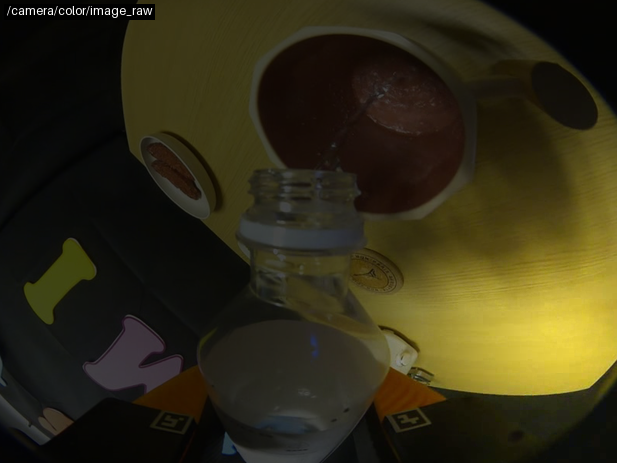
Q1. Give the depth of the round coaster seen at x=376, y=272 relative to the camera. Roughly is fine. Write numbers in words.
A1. three hundred thirty-two millimetres

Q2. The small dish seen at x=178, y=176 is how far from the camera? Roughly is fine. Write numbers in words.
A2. four hundred twelve millimetres

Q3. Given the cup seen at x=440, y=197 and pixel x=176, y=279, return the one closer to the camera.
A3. the cup seen at x=440, y=197

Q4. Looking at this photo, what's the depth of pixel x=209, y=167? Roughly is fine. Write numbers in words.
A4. three hundred eighty-seven millimetres

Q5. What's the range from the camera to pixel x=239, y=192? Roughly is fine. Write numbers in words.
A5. three hundred ninety-six millimetres

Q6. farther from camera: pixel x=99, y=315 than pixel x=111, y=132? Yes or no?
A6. no

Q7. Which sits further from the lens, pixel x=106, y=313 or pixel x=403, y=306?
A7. pixel x=106, y=313

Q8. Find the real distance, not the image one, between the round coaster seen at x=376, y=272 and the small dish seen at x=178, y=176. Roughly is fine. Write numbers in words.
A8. three hundred eighty-seven millimetres

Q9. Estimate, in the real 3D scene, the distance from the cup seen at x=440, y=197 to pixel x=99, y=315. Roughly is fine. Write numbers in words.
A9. eight hundred three millimetres

